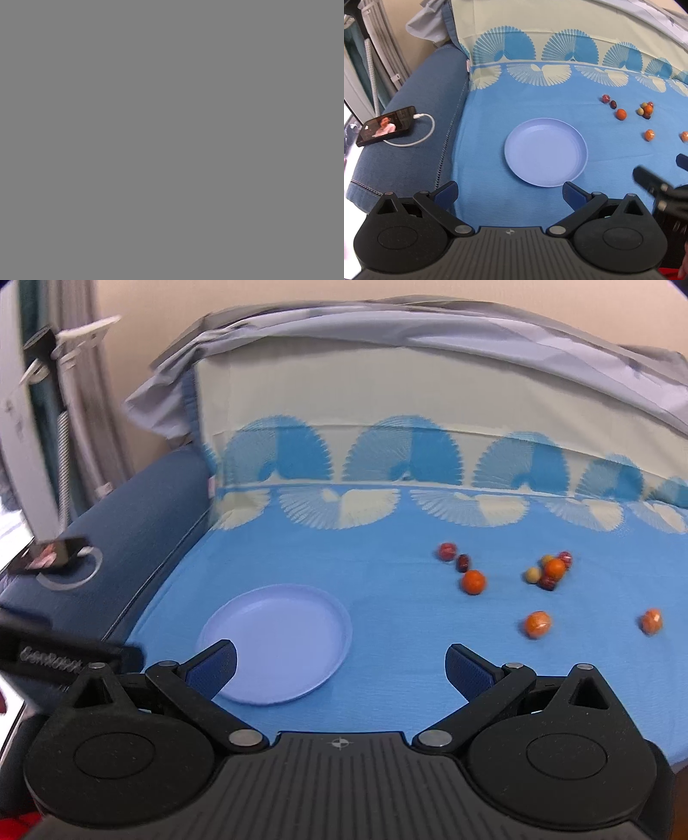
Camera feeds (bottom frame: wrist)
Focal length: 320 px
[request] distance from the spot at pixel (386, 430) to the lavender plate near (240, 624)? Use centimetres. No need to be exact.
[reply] 51cm.
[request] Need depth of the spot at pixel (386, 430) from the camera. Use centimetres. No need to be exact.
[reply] 67cm.
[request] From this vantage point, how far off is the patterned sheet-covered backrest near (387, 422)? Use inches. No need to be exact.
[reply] 26in.
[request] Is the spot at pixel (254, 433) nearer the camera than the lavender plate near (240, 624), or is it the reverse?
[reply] The lavender plate near (240, 624).
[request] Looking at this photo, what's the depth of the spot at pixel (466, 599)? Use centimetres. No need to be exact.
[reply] 45cm.
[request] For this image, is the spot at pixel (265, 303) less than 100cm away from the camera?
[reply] Yes.
